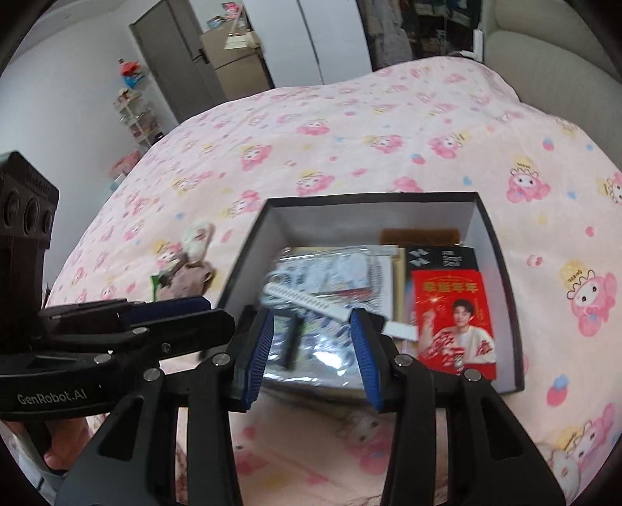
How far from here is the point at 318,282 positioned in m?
0.292

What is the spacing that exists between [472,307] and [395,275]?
0.106 m

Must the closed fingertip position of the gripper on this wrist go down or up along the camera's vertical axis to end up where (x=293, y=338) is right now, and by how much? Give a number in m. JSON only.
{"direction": "down", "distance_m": 0.059}

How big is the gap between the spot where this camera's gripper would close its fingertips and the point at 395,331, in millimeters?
142

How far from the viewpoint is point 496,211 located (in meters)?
0.285

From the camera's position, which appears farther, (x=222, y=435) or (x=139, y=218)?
(x=139, y=218)

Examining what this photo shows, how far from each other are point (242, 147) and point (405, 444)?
26.76 inches

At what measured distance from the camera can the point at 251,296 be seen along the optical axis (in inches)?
11.58

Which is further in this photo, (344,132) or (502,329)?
(344,132)

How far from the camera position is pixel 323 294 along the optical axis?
28.1 centimetres

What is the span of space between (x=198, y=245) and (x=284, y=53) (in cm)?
171.7

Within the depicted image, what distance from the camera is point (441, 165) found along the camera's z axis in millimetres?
371

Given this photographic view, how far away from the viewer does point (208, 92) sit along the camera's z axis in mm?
2009

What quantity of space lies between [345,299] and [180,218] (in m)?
0.444

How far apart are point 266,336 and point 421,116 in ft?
2.119

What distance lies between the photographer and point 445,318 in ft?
0.718

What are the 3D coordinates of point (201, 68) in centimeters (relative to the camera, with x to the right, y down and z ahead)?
(-114.1, -196.3, 176.9)

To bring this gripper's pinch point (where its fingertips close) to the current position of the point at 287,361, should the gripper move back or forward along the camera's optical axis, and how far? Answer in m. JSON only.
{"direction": "forward", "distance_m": 0.117}

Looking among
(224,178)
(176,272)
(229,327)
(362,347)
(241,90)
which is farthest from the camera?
(241,90)

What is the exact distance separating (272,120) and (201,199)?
397 mm

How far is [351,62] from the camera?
1301 mm

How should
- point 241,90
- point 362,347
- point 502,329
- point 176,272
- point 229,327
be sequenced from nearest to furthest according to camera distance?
1. point 362,347
2. point 229,327
3. point 502,329
4. point 176,272
5. point 241,90

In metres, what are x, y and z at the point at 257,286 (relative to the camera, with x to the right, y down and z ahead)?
(-0.068, 0.042, 0.306)

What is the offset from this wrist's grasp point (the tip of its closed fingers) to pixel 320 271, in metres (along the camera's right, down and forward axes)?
(0.012, -0.016, 0.172)

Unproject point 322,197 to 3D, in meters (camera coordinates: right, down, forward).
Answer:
(0.017, -0.075, 0.310)

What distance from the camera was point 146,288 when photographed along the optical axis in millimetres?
421

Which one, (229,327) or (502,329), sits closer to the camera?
(229,327)
